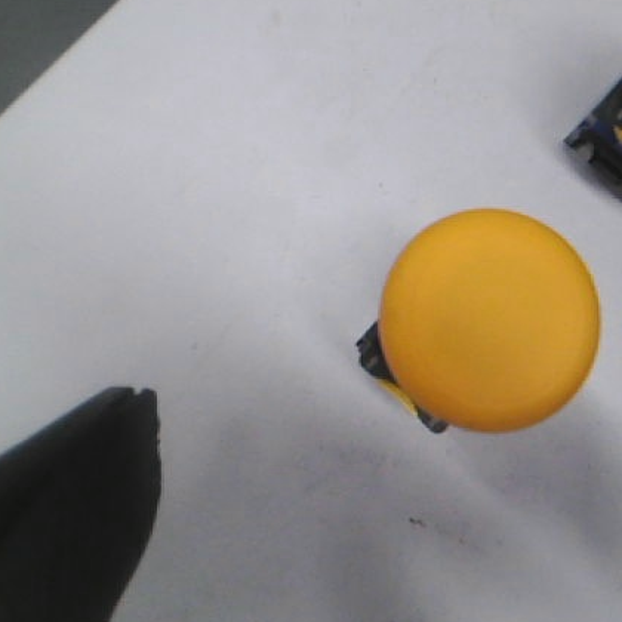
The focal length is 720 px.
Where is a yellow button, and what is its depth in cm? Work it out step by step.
Position in the image: (490, 323)
Edges: (489, 209), (489, 430)
Span in the image = 430 - 209 = 221 px
Real span ≈ 3.8 cm
Depth = focal length × real span / span in the image = 720 × 3.8 / 221 = 12.4 cm
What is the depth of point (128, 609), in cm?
17.9
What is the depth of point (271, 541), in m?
0.185
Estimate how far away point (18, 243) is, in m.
0.191
